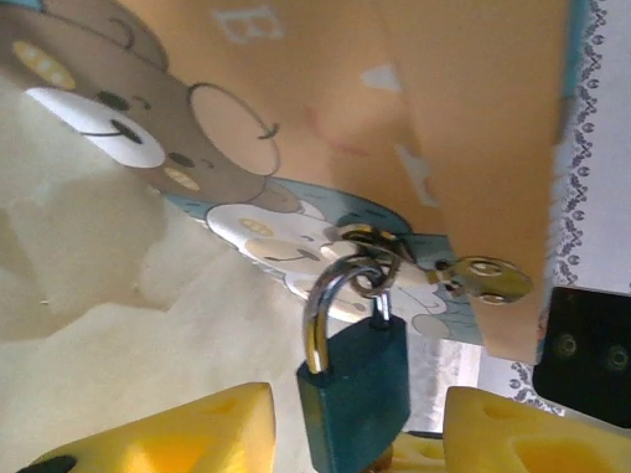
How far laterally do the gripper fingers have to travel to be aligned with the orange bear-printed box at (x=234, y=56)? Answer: It's 14 mm to the left.
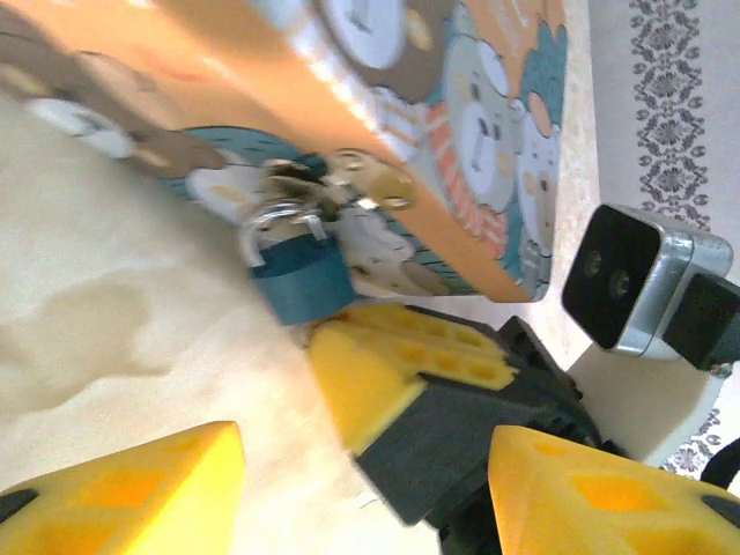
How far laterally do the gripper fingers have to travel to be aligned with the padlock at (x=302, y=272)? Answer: It's 17 mm to the left.
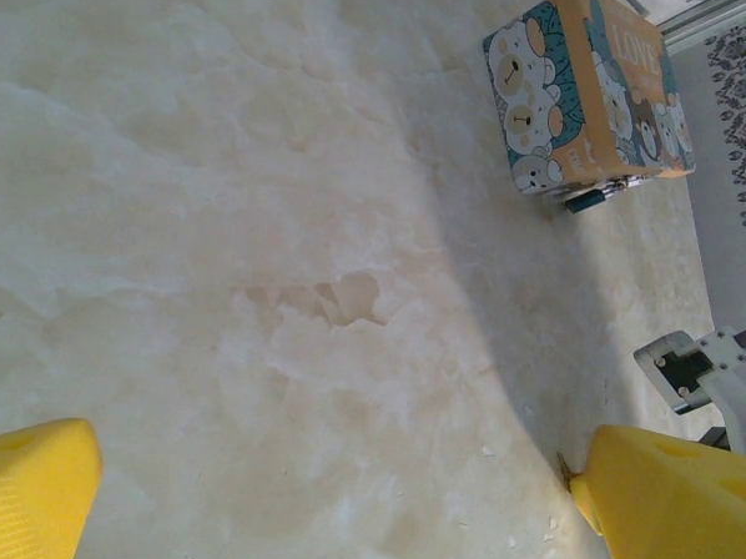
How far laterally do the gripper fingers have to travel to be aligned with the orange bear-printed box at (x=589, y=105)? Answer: It's 158 mm to the right.
